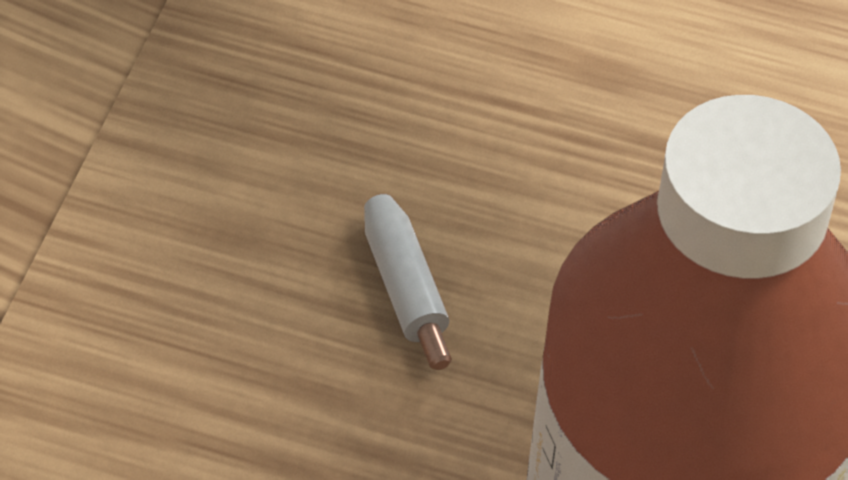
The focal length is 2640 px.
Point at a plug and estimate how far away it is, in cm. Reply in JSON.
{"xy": [407, 278], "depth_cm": 61.8}
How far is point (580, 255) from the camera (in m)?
0.491
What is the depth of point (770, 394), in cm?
46.7
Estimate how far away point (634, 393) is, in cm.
47.2
